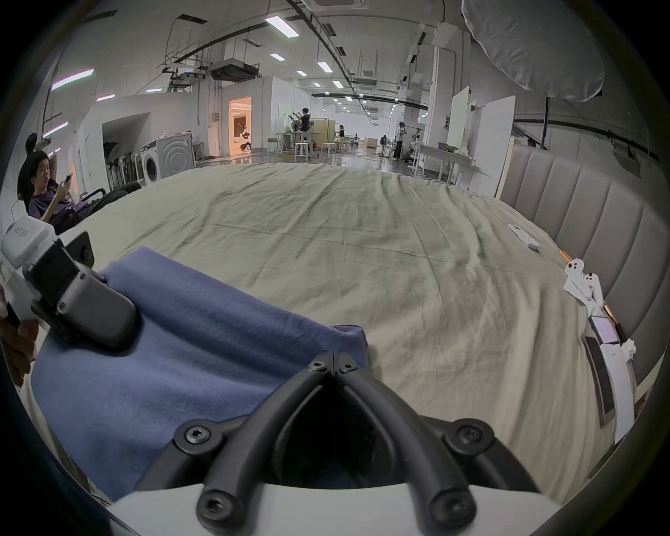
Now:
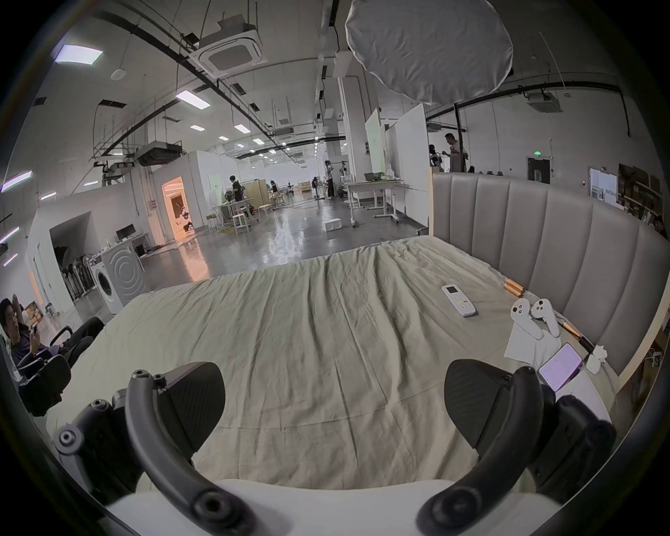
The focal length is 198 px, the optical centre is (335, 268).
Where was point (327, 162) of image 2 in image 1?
[401, 124]
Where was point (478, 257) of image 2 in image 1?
[539, 225]
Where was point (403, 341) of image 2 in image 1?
[477, 232]
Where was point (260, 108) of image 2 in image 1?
[347, 53]
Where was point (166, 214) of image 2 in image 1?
[227, 129]
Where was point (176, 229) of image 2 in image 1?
[233, 146]
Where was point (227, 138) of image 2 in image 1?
[305, 74]
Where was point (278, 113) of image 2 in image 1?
[364, 63]
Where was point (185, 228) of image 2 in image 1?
[242, 147]
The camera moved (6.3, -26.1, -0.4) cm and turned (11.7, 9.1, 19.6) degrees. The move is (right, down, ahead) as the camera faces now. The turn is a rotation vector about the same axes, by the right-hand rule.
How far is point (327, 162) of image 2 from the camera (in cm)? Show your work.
Match in image 1: (401, 124)
Lens distortion: too large to triangulate
Depth ≈ 644.3 cm
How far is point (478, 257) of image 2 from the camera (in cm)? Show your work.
Match in image 1: (539, 225)
Lens distortion: too large to triangulate
Depth ≈ 68.3 cm
